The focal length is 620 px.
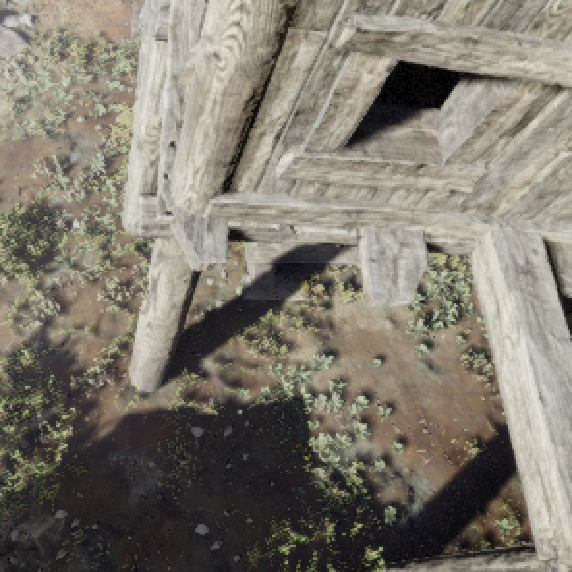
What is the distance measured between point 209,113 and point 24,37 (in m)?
9.45

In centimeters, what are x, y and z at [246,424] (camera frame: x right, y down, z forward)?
(-47, 158, 767)

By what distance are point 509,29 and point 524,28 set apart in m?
0.07

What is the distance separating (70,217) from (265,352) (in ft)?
11.7

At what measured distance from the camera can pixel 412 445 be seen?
314 inches

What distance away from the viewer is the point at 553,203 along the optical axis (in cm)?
459

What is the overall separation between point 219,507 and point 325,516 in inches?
47.7

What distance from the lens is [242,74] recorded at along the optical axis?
3060 millimetres

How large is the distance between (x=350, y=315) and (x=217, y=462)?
2585 mm

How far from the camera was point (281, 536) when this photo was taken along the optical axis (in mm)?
7103

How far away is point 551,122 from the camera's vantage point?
3.63 meters

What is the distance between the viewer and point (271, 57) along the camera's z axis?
297 centimetres

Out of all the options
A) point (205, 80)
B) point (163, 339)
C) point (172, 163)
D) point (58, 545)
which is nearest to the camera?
point (205, 80)

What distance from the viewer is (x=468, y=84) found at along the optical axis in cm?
371

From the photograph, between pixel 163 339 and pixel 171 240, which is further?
pixel 163 339

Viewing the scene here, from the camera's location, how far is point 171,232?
451 cm

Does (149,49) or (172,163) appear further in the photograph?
(149,49)

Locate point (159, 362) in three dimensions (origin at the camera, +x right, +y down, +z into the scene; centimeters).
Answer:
(-137, 78, 689)

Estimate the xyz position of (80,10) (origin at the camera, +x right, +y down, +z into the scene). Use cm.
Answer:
(-409, -548, 1157)

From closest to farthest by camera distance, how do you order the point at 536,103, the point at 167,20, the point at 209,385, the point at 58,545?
the point at 536,103 → the point at 167,20 → the point at 58,545 → the point at 209,385

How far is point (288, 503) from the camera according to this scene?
7.52m

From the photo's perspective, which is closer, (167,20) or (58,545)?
(167,20)

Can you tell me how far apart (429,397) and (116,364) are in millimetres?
4043
